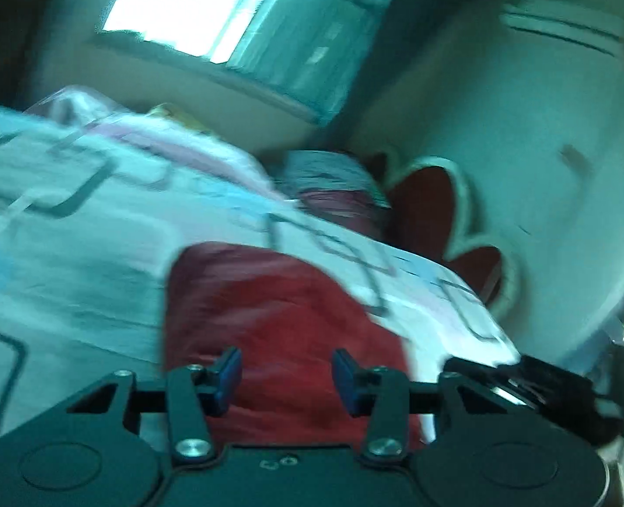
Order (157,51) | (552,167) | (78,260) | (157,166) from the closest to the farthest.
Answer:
(78,260) → (157,166) → (552,167) → (157,51)

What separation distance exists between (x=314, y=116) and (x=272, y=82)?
31.3 cm

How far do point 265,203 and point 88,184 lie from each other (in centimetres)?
38.2

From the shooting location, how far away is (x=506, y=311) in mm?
1065

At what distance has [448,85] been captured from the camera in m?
1.56

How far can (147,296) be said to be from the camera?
1.069 feet

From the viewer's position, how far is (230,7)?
4.389ft

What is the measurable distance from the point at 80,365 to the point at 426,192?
1548 millimetres

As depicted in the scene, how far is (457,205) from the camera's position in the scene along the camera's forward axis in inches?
53.25

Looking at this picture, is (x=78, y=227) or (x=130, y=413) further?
(x=78, y=227)

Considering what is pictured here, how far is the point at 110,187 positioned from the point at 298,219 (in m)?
0.41

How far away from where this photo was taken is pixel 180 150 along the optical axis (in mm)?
733

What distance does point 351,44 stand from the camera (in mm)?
1617

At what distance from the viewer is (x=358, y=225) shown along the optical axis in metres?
1.46

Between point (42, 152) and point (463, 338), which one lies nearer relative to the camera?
point (42, 152)

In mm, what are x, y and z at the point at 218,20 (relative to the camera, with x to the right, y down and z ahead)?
(-462, -1244, 1358)

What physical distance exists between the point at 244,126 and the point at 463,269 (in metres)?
1.30

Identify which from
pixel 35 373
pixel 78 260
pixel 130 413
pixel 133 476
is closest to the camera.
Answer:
pixel 133 476

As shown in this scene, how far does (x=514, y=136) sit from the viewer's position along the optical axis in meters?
1.17

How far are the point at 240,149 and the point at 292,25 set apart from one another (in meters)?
0.78

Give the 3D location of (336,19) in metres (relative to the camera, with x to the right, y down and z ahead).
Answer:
(0.163, -1.345, 1.529)

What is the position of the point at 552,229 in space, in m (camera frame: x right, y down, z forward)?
(0.886, -0.108, 0.966)

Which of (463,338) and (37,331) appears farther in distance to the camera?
(463,338)
